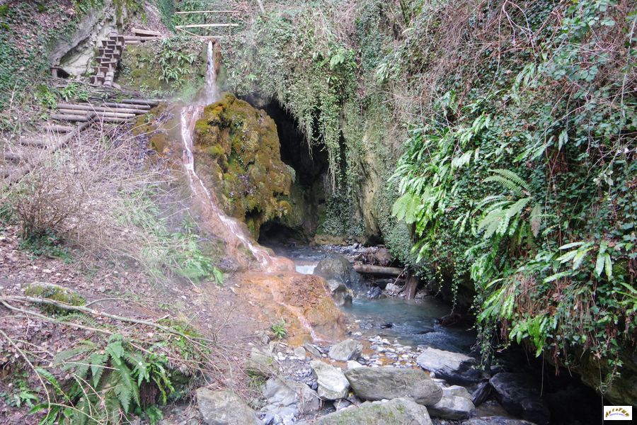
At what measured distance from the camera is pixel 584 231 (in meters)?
4.07

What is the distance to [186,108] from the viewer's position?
36.9 feet

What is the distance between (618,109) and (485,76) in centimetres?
263

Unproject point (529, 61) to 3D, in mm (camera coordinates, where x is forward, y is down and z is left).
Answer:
(5625, -2112, -2943)

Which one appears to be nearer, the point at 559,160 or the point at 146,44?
the point at 559,160

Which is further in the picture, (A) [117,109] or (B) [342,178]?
(B) [342,178]

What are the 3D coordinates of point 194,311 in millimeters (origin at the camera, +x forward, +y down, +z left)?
(6527, 1601, 2003)

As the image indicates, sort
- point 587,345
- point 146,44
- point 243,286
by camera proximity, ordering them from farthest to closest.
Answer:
point 146,44, point 243,286, point 587,345

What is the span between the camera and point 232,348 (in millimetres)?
5465

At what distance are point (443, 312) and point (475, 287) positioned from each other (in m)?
4.15

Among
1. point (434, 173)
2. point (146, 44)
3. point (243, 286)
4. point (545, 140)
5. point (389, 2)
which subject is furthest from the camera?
point (146, 44)

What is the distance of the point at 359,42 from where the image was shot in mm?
12055

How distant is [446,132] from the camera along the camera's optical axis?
6562 mm

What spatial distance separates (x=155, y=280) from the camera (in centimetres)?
666

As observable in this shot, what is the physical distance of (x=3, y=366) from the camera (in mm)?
4074

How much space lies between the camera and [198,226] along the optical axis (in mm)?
8648

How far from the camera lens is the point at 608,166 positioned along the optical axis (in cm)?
384

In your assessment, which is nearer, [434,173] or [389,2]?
[434,173]

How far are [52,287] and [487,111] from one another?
6310 mm

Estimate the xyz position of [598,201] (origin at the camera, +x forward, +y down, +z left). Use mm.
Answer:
(3996, -109, -2779)

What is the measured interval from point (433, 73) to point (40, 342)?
7.21 m

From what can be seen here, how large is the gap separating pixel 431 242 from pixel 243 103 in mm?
7853

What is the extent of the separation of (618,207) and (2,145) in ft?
30.9
